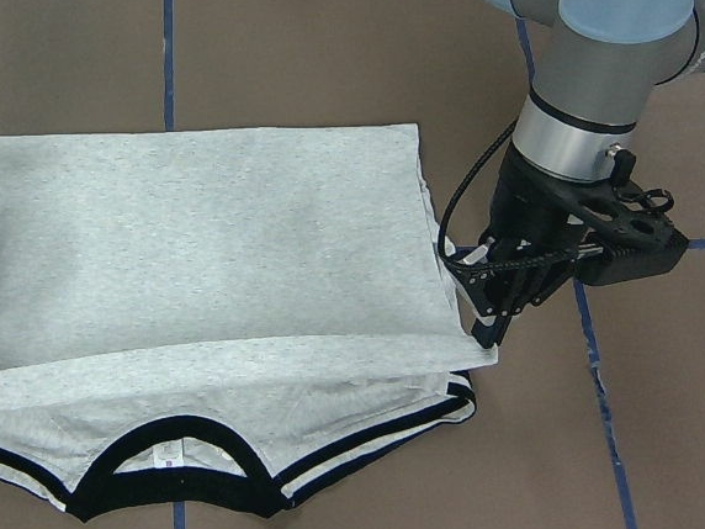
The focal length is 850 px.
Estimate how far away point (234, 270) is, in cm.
82.6
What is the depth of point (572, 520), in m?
0.748
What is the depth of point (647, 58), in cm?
54.2
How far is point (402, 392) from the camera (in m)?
0.782
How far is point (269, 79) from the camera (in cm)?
92.6
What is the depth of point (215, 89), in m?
0.917
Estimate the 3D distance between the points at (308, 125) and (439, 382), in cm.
29.4
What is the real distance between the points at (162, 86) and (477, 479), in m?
0.493
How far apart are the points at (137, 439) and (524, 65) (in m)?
0.570
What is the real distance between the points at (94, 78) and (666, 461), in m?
0.668
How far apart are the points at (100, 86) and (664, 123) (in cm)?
61.2
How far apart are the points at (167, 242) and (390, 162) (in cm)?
24.4
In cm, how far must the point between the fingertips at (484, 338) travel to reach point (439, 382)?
7.0
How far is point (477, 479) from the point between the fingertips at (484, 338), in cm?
14.5
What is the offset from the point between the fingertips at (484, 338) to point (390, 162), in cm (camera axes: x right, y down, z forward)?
-5.0, -14.6, 16.1
